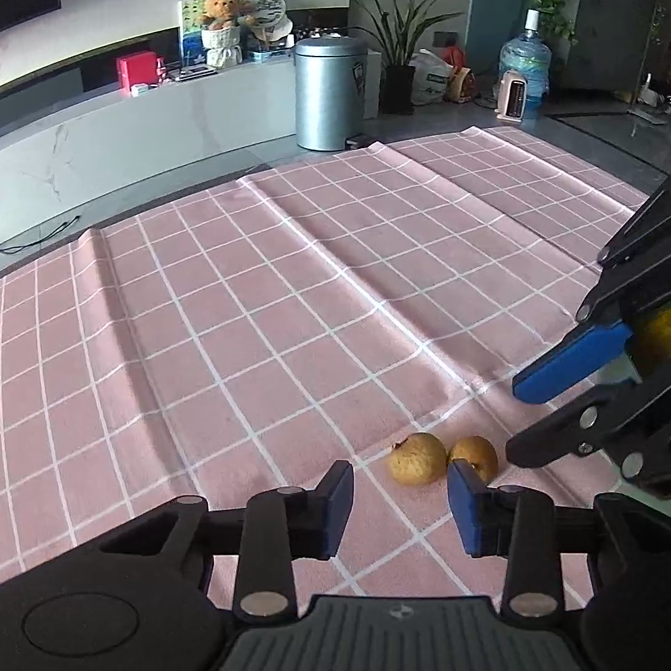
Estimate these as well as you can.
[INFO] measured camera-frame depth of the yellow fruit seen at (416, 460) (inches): 8.1
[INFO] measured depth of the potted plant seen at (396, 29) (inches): 62.7
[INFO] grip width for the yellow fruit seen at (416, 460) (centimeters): 2.8
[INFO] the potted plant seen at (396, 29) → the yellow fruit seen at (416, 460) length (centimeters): 201.8
